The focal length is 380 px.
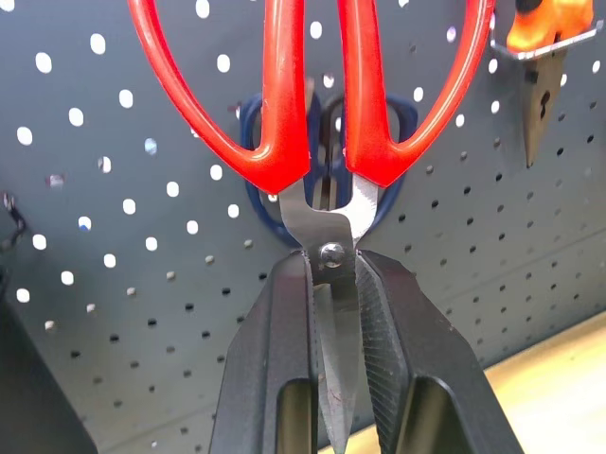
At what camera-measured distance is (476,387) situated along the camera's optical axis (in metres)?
0.06

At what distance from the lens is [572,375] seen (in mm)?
283

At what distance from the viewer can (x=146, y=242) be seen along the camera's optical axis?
7.71 inches

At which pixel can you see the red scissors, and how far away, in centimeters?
[286,113], 8.6 centimeters

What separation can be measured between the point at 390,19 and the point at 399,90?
3.4 cm

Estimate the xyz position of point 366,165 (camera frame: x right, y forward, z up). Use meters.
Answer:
(0.016, 0.093, 0.016)

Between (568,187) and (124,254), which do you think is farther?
(568,187)

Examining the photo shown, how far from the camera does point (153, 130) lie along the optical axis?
17.4 centimetres

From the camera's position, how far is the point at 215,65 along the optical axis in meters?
0.17

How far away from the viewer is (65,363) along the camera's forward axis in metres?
0.22

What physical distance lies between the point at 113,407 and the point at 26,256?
12.1cm

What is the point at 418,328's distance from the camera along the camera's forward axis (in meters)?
0.07

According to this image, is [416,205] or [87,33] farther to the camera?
[416,205]

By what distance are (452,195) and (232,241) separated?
138mm

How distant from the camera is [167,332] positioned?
0.746 feet

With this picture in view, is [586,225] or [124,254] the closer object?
[124,254]

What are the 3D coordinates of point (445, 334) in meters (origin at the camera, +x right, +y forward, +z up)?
(0.026, 0.068, -0.020)
